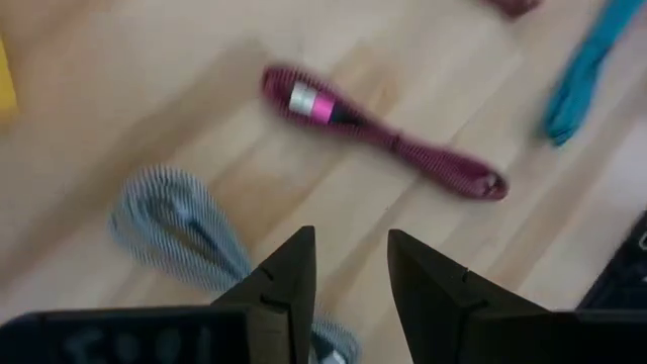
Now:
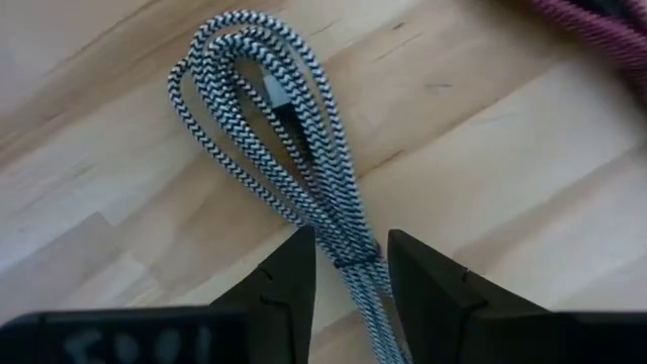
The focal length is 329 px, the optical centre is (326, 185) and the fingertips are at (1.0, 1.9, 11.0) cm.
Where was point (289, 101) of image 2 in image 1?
[192, 217]
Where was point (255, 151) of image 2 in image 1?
[176, 252]
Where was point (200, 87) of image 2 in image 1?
[133, 221]
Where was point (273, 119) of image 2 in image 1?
[184, 228]
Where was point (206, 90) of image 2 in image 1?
[137, 223]
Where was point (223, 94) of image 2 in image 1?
[149, 223]
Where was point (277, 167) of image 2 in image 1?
[193, 257]
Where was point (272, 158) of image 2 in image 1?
[188, 253]
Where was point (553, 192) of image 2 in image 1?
[374, 223]
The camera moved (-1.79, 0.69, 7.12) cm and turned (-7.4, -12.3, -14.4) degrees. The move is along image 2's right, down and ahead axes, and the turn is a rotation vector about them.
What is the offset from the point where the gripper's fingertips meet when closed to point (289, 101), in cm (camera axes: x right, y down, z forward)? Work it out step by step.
Same point in image 1: (192, 217)
Lens distortion: small
With the camera's turn undone = (192, 217) rotated by (7.4, 12.3, 14.4) degrees = (270, 150)
Disparity in y = 150 - 101 = 49 px
Pixels from centre = 150 - 185 = -35 px
Depth = (focal length * move down - pixels from centre * move ahead) / disparity = (329 * 0.69 - (-35) * 7.12) / 49 = (227.01 - (-249.2)) / 49 = 476.21 / 49 = 9.7 cm
Right of the camera = (x - centre x) * depth / focal length = (289 - 326) * 9.7 / 329 = -1.1 cm
Down from the camera = (y - centre y) * depth / focal length = (101 - 185) * 9.7 / 329 = -2.5 cm
From the fingertips = (right, down, depth) - fingertips = (-1.1, -2.5, 9.7) - (1.0, 1.9, 11.0) = (-2.1, -4.4, -1.3) cm
Is that point where the fingertips would close? no
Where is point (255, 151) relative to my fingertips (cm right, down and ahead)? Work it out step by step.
Same point in image 1: (176, 252)
Lens distortion: small
With the camera's turn undone = (176, 252) rotated by (7.4, 12.3, 14.4) degrees = (250, 178)
Disparity in y = 178 - 151 = 27 px
Pixels from centre = 178 - 185 = -7 px
Depth = (focal length * move down - pixels from centre * move ahead) / disparity = (329 * 0.69 - (-7) * 7.12) / 27 = (227.01 - (-49.84)) / 27 = 276.85 / 27 = 10.3 cm
Right of the camera = (x - centre x) * depth / focal length = (255 - 326) * 10.3 / 329 = -2.2 cm
Down from the camera = (y - centre y) * depth / focal length = (151 - 185) * 10.3 / 329 = -1.1 cm
From the fingertips = (right, down, depth) - fingertips = (-2.2, -1.1, 10.3) - (1.0, 1.9, 11.0) = (-3.2, -3.0, -0.7) cm
Is that point where the fingertips would close? no
